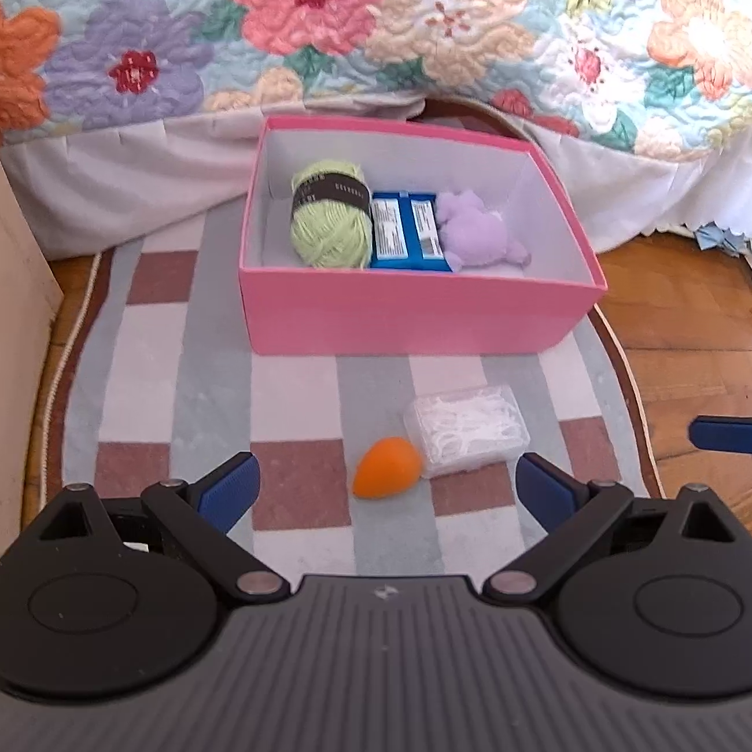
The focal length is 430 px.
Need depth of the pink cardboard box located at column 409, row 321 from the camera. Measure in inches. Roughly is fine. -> 13 in
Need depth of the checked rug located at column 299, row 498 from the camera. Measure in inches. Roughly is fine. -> 12 in
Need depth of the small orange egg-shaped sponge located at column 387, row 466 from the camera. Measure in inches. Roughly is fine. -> 11 in
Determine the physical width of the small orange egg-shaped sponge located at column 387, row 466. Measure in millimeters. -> 48 mm
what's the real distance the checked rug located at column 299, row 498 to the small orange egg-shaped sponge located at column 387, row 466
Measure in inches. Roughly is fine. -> 3 in
